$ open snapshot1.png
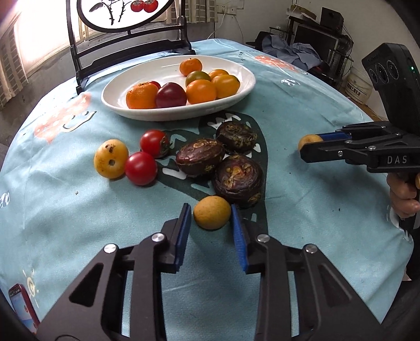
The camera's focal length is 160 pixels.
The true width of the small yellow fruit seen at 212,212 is 1 inch.
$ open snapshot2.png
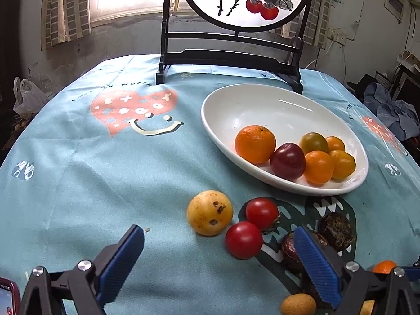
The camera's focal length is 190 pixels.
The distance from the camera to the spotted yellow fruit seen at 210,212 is 6 inches.
